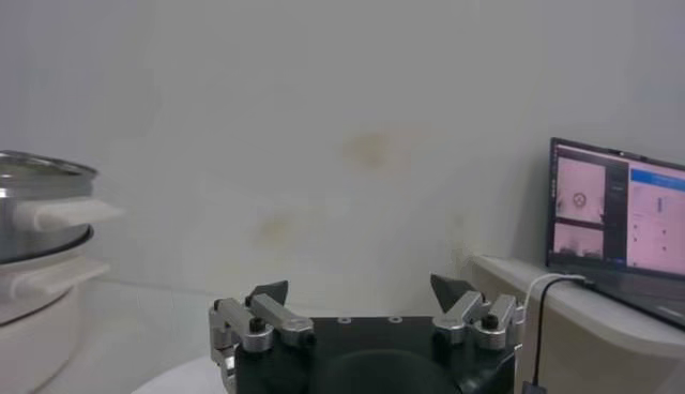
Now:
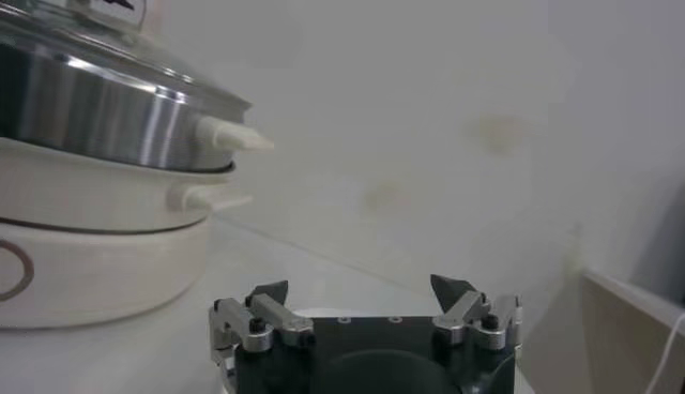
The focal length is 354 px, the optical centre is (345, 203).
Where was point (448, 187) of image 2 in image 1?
[335, 207]
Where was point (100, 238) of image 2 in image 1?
out of view
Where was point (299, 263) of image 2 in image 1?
[199, 311]
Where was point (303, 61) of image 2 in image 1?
[170, 112]
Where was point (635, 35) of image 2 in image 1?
[463, 49]
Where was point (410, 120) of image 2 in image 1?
[285, 152]
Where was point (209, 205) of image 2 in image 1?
[42, 290]
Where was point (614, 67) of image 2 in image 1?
[454, 78]
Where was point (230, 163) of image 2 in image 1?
[86, 232]
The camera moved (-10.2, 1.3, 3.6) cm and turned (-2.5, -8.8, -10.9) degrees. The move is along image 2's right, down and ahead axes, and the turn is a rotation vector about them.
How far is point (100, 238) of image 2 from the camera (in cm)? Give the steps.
Same point in image 1: out of view, so can't triangulate
Depth ≈ 27.4 cm
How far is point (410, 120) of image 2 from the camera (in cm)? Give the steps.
Same point in image 1: (285, 152)
Lens distortion: small
With the camera's turn undone = (285, 152) rotated by (2.5, 8.8, 10.9) degrees = (351, 132)
Parallax in x = 351 - 410 = -59 px
Pixels from centre = 351 - 345 = 6 px
Depth = (focal length × move right - pixels from centre × move ahead) / parallax = (354 × (-10.2) - 6 × 3.6) / (-59) = (-3610.8 - 21.6) / (-59) = -3632.4 / (-59) = 61.6 cm
